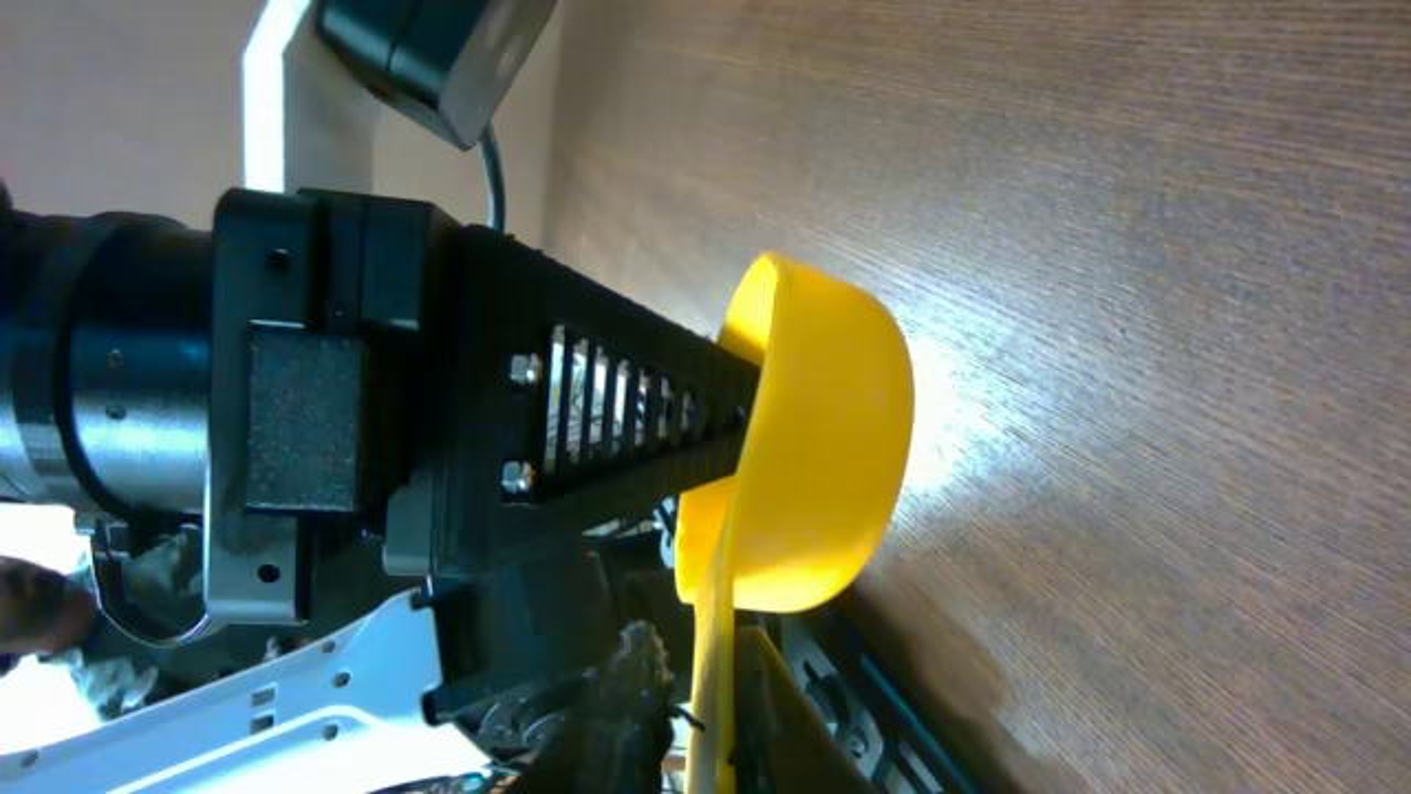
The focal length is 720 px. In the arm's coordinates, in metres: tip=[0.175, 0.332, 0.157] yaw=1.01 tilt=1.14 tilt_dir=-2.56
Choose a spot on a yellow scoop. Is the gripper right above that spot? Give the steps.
Yellow scoop: pixel (781, 530)
Where the gripper would land: (1321, 533)
Error right in the image ~ -0.016 m
Error up in the image ~ 0.012 m
Image right, in the arm's axes = (cos(yaw), sin(yaw)) = (cos(1.01), sin(1.01)) = (0.532, 0.847)
Image up, in the arm's axes = (-sin(yaw), cos(yaw)) = (-0.847, 0.532)
Move = error right * image right + error up * image up = -0.016 * (0.532, 0.847) + 0.012 * (-0.847, 0.532) = (-0.019, -0.007) m
New position = tip + move = (0.175, 0.332) + (-0.019, -0.007) = (0.156, 0.325) m
Distance to move = sqrt((-0.019)**2 + (-0.007)**2) = 0.02025 m
Lined up (within 0.02 m)? 0.02025 >= 0.02, so no
